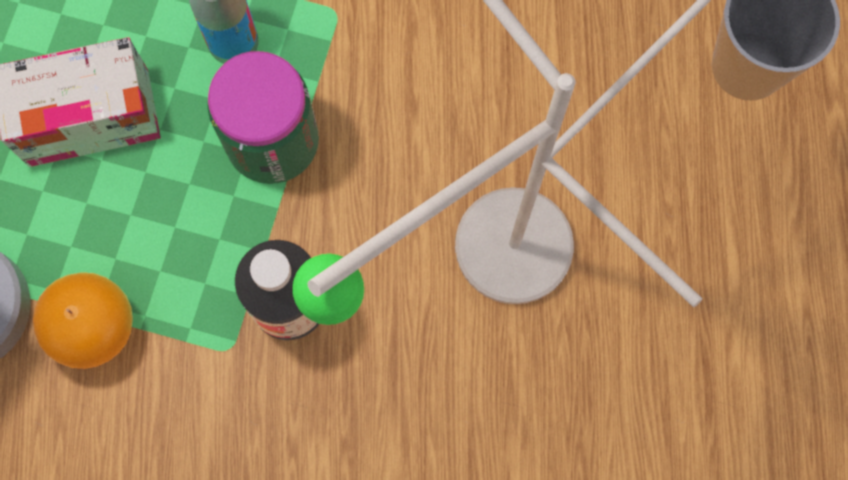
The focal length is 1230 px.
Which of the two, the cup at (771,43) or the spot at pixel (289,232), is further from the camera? spot at pixel (289,232)
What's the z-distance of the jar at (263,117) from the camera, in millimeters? 997
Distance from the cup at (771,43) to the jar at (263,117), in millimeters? 404
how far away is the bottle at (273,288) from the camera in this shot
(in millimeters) 946
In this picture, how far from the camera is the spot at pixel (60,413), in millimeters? 1058
